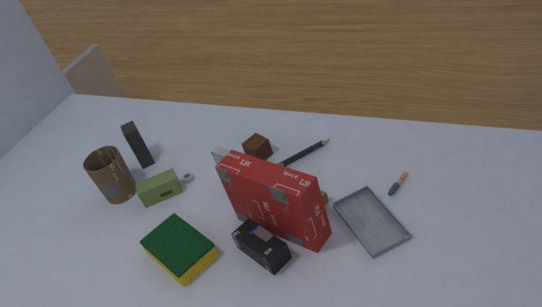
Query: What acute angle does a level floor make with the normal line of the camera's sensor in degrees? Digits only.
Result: 40
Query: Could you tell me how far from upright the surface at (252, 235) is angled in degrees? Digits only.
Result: 90
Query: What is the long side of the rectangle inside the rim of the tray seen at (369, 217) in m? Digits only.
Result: 0.118
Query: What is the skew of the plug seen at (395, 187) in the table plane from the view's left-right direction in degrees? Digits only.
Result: 50
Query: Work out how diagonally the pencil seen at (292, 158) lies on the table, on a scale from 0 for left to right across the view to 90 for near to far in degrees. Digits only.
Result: 26
